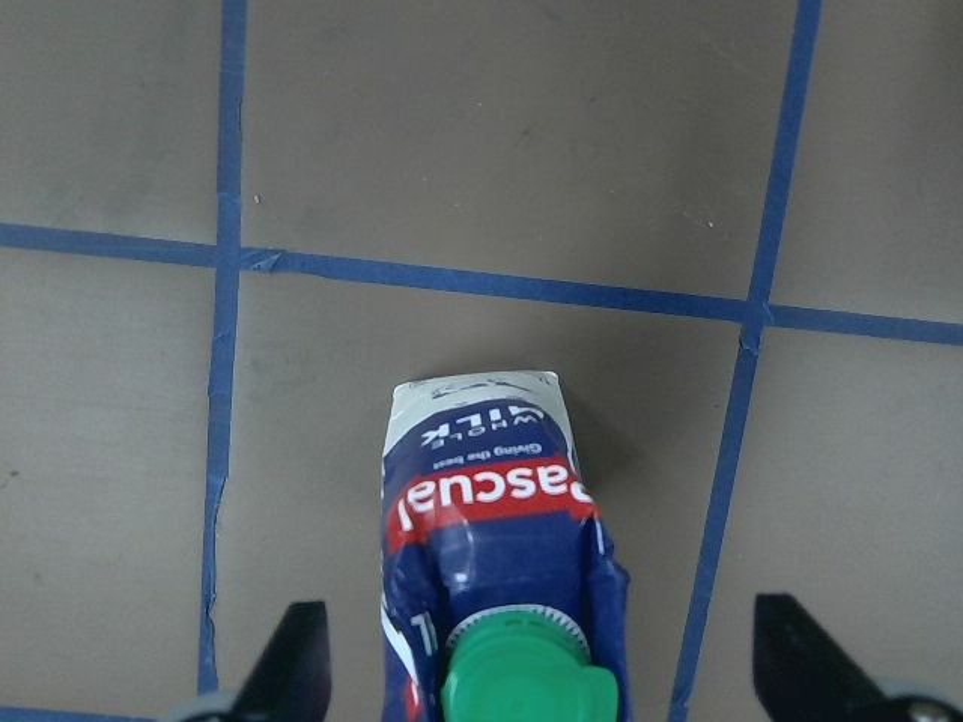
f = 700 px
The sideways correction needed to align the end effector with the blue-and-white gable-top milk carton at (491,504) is 10 millimetres left.
